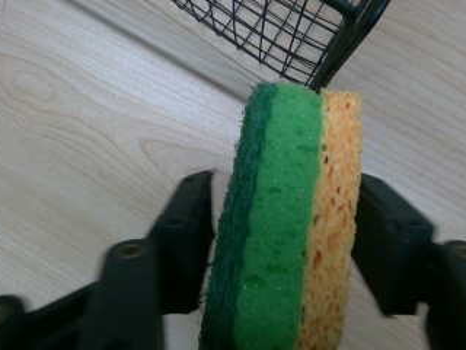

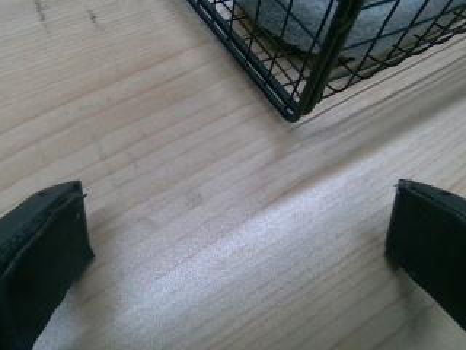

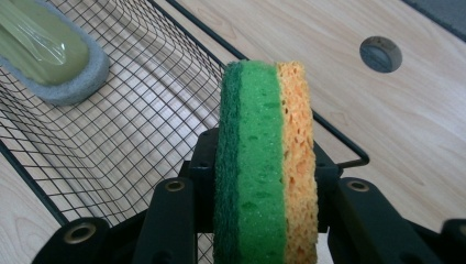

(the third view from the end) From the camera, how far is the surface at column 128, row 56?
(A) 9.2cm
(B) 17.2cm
B

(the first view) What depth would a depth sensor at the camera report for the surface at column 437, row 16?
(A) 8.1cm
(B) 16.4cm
B

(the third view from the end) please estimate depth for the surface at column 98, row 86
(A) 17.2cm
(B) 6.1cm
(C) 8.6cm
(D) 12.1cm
A

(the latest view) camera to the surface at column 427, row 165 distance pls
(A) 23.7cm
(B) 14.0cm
A

